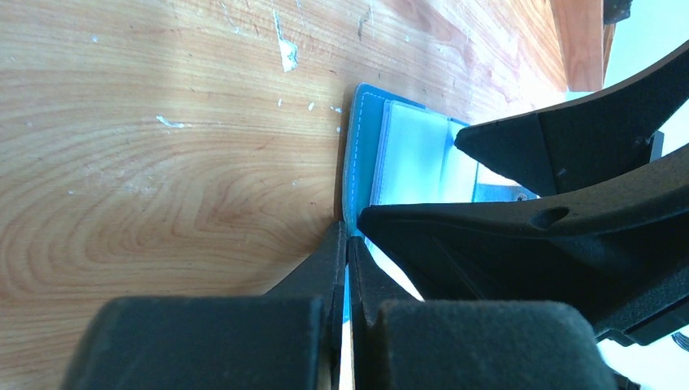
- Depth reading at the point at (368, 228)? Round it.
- 14 cm
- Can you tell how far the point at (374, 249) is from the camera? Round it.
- 17 cm
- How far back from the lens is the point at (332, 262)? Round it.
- 11 cm
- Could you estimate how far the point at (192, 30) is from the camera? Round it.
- 9 cm
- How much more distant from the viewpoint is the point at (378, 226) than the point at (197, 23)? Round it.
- 5 cm
